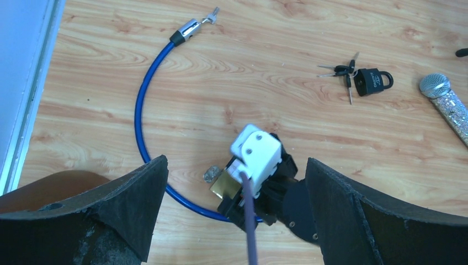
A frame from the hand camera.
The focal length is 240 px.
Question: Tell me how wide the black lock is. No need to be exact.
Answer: roughly 5 centimeters

